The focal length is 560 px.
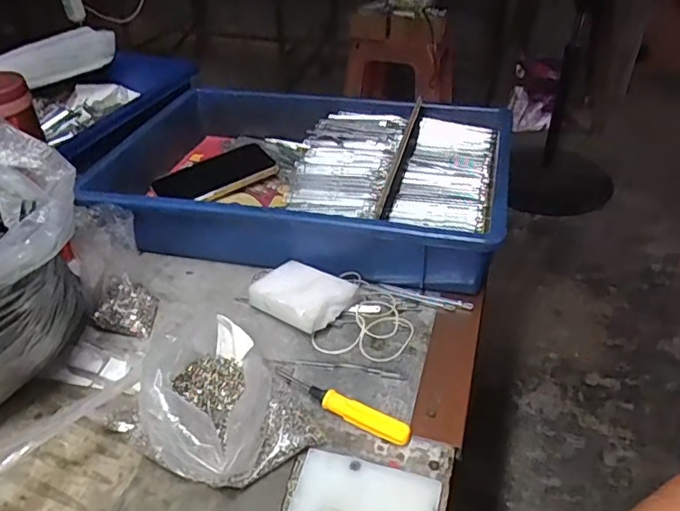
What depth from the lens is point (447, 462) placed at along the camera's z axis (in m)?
0.390

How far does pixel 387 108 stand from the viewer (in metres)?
0.684

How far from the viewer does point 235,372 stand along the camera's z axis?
1.469 ft

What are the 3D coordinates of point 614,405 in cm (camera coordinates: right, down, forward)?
(54.4, 29.7, 111.9)

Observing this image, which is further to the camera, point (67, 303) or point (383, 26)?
point (383, 26)

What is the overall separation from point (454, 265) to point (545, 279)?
955 mm

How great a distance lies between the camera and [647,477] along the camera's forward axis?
40.16 inches

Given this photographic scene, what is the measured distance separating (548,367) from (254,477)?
100.7 cm

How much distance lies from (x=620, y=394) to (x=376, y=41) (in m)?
1.085

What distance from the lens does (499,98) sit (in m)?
2.042

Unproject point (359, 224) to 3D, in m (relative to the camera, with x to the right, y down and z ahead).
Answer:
(0.017, -0.027, 0.491)

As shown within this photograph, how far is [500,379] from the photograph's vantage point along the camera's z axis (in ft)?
3.937

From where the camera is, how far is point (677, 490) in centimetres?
30.7

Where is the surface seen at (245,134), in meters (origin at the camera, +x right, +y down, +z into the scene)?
(-0.127, -0.162, 0.761)

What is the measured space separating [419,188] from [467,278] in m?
0.113

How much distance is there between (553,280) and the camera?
1.373 m

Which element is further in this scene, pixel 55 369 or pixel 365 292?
pixel 365 292

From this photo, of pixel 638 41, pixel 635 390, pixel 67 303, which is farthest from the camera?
pixel 638 41

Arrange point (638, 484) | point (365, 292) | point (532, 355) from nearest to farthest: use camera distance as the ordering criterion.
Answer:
1. point (365, 292)
2. point (638, 484)
3. point (532, 355)

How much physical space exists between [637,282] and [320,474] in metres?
1.252

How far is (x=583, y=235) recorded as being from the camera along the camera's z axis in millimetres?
1490

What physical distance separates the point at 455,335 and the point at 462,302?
0.107 ft

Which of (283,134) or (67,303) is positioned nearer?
(67,303)
